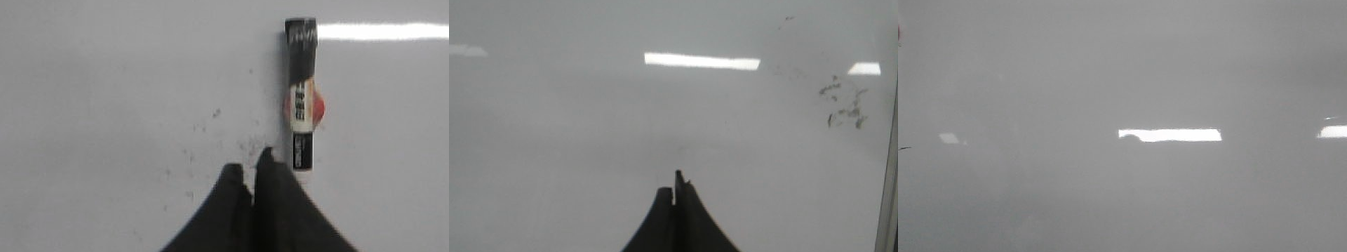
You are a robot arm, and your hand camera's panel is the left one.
* **distance from fingertips to the board at (85, 16) (cm):** 29.0
* **hand lateral shift for the marker at (300, 97) (cm):** 3.3 right
* **gripper advance to level with the marker at (300, 97) (cm):** 22.0
